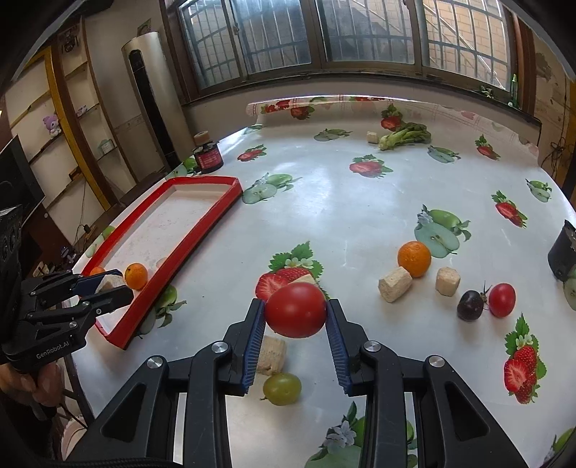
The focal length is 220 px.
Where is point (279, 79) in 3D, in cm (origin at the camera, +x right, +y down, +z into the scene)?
(-9.8, -113.4, 116.9)

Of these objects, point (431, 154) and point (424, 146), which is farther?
point (424, 146)

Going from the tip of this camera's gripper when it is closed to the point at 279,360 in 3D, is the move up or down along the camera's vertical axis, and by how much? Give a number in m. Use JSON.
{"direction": "down", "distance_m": 0.046}

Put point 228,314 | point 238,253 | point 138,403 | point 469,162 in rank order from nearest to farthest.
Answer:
point 138,403 < point 228,314 < point 238,253 < point 469,162

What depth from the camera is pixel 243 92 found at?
136.2 centimetres

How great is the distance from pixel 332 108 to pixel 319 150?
0.703ft

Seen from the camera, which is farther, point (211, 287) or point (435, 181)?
point (435, 181)

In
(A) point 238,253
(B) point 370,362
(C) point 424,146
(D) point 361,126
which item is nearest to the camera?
(B) point 370,362

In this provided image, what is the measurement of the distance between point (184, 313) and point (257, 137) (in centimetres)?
51.3

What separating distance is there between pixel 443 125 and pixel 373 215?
419 millimetres

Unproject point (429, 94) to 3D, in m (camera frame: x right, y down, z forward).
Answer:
(0.732, -0.826, 0.810)

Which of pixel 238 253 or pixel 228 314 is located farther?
pixel 238 253

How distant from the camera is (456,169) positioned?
31.7 centimetres

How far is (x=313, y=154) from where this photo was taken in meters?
0.42

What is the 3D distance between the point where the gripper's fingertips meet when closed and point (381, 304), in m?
0.10

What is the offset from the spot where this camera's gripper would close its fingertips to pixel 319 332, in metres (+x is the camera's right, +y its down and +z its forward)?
(0.021, 0.036, 0.051)

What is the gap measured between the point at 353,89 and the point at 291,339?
53.65 inches

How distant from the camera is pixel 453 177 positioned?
0.30 metres

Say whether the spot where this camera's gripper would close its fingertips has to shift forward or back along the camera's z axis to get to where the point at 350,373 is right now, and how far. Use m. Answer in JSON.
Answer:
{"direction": "back", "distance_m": 0.064}

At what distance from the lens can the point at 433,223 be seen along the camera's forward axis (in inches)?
9.46

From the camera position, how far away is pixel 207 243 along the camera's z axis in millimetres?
284

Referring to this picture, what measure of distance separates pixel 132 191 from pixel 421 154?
71.19 inches

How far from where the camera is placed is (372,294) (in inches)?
7.70

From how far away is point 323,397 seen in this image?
14.1 cm

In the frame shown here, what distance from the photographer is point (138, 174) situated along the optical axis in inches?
66.75

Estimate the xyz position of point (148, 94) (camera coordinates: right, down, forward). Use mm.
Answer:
(-1212, -1284, 1214)

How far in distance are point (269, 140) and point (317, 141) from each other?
134 millimetres
